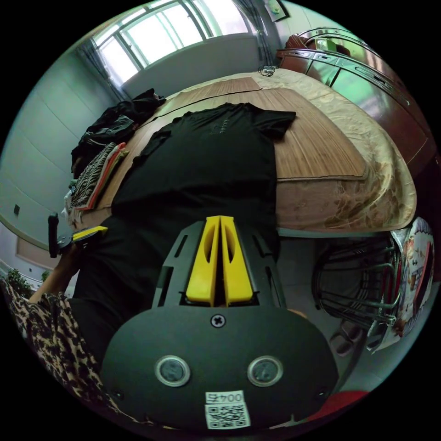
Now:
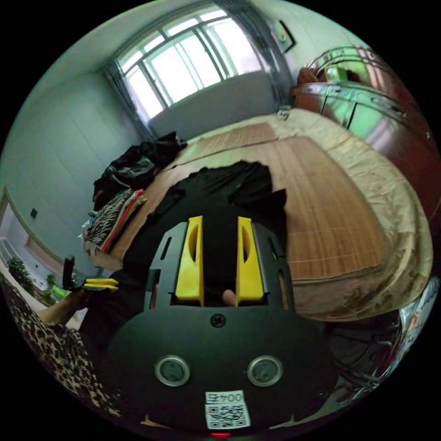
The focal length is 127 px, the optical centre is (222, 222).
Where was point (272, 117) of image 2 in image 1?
[256, 74]
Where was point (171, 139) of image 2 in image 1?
[149, 96]
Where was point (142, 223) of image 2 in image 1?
[128, 167]
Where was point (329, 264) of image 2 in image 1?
[315, 168]
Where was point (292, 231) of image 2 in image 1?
[278, 146]
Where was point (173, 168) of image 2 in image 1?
[153, 120]
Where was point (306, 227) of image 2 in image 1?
[291, 144]
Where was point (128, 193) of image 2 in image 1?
[110, 146]
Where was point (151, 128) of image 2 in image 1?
[125, 91]
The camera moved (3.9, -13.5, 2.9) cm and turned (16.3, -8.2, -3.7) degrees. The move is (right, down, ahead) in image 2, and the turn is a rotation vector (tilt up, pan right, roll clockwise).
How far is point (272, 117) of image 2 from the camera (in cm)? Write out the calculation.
In image 1: (256, 74)
Lens distortion: too large to triangulate
Estimated depth ≈ 112.3 cm
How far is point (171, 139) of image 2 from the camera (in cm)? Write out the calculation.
In image 1: (149, 96)
Lens distortion: too large to triangulate
Estimated depth ≈ 123.3 cm
